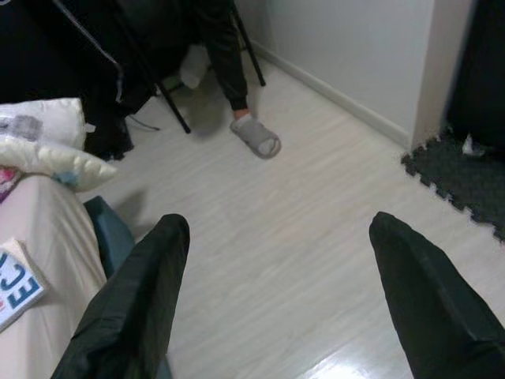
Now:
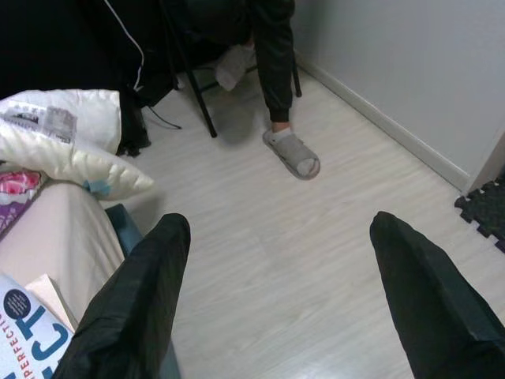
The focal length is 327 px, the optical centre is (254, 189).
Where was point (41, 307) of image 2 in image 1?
[5, 253]
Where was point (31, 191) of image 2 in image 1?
[8, 183]
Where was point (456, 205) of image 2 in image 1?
[402, 162]
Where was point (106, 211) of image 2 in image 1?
[85, 202]
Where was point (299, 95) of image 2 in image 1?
[263, 85]
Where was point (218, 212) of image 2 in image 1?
[192, 196]
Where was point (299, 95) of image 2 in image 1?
[263, 84]
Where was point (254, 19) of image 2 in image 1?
[198, 20]
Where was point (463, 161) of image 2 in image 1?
[401, 120]
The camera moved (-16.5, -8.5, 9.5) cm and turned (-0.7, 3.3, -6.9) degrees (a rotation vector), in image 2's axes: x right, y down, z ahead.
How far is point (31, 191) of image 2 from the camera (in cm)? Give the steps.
In image 1: (8, 183)
Lens distortion: small
Without the rotation = (8, 183) rotated by (0.7, -3.3, 6.9) degrees = (-20, 147)
Shift in x = -20 − 31 = -51 px
Pixels from centre = -20 − 254 = -274 px
Depth = (focal length × move right − pixels from centre × move ahead) / shift = (327 × (-16.5) − (-274) × 9.5) / (-51) = (-5395.5 − (-2603)) / (-51) = -2792.5 / (-51) = 54.8 cm
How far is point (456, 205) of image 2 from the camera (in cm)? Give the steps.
In image 1: (402, 162)
Lens distortion: small
Without the rotation = (402, 162) rotated by (0.7, -3.3, 6.9) degrees = (382, 175)
Shift in x = 382 − 456 = -74 px
Pixels from centre = 382 − 254 = 128 px
Depth = (focal length × move right − pixels from centre × move ahead) / shift = (327 × (-16.5) − 128 × 9.5) / (-74) = (-5395.5 − 1216) / (-74) = -6611.5 / (-74) = 89.3 cm
